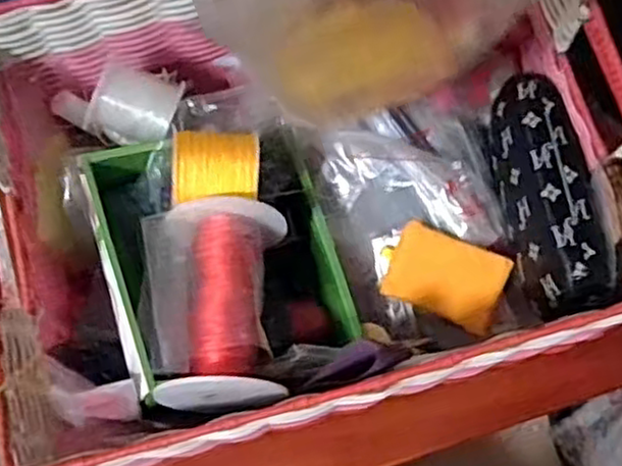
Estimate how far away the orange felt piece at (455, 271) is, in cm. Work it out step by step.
Endpoints: (389, 254), (500, 299)
Real size ≈ 7.2 cm
Size in the image = sqrt((500 - 389)^2 + (299 - 254)^2) = 120 px
Focal length ≈ 740 px
Depth = focal length * real size / size in the image = 740 * 7.2 / 120 = 44.4 cm
